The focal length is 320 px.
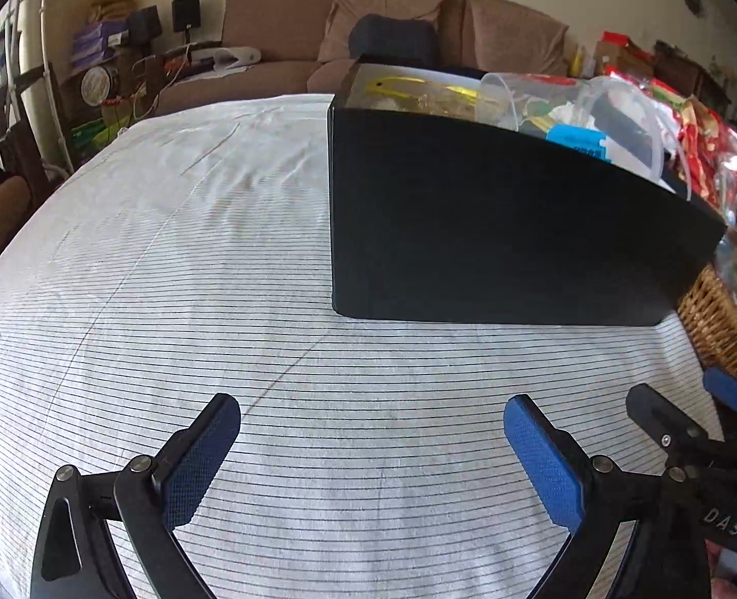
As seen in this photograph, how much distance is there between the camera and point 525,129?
140 millimetres

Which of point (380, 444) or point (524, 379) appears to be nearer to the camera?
point (380, 444)

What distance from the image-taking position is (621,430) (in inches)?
5.39

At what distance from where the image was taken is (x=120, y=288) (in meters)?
0.191

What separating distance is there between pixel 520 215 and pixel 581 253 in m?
0.050

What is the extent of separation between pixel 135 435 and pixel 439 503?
0.159 metres

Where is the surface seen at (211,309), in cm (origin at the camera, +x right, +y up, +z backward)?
(-10.0, -0.6, -18.4)

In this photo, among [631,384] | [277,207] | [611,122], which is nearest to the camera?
[611,122]

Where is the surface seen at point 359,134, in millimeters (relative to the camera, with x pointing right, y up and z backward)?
(-3, 60, -104)

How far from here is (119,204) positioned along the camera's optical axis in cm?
27.4

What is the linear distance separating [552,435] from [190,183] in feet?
1.233

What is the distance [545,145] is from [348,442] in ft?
0.509

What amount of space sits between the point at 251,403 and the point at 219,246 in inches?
5.31

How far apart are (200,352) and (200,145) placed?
36.0 cm

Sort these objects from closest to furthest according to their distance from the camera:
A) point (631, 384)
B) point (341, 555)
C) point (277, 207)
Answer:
1. point (341, 555)
2. point (631, 384)
3. point (277, 207)

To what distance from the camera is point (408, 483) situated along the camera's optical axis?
125 mm

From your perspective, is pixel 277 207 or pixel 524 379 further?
pixel 277 207

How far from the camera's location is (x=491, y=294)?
16.7 cm

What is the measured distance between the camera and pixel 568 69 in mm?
1205

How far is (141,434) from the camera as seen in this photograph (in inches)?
4.93

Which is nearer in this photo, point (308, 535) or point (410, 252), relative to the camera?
point (308, 535)

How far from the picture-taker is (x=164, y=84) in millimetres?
820

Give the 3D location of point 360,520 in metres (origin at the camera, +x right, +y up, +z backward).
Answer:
(-0.004, -0.096, -0.112)
